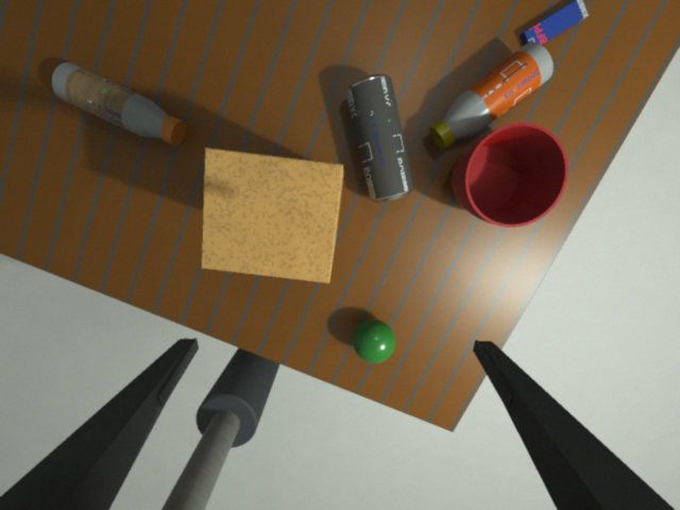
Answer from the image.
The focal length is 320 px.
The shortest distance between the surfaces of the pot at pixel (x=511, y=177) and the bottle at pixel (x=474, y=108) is 0.008 metres.
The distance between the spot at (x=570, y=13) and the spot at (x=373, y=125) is 0.260 metres.
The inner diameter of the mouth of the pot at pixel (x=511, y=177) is 0.101 metres.
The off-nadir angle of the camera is 12 deg.
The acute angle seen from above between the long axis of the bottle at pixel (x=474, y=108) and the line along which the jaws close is 38 deg.
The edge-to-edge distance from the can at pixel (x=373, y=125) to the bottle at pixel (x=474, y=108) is 0.034 metres.
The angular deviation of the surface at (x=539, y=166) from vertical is 8 deg.
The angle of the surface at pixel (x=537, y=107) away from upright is 90 deg.
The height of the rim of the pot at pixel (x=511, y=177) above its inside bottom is 0.072 metres.
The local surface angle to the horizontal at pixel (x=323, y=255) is 0 deg.
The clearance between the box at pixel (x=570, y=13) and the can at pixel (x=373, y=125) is 0.162 metres.
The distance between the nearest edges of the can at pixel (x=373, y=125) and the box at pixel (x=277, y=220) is 0.025 metres.
